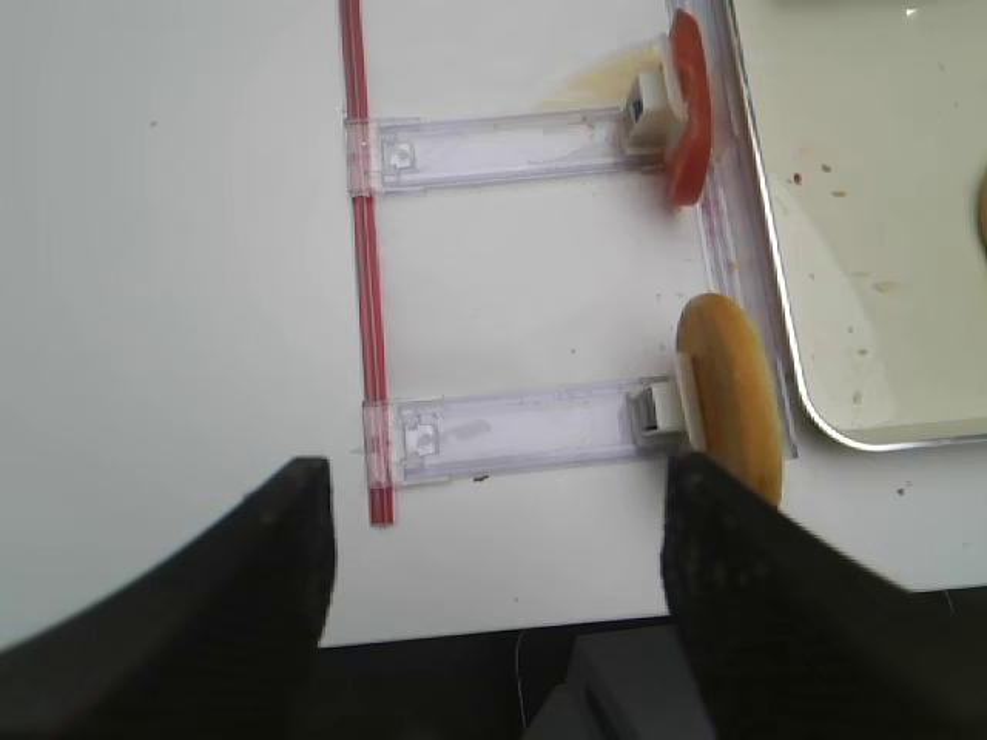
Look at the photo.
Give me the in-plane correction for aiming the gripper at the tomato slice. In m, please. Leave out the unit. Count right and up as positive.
[0.081, 0.022]
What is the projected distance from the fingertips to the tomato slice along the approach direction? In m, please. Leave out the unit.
0.216
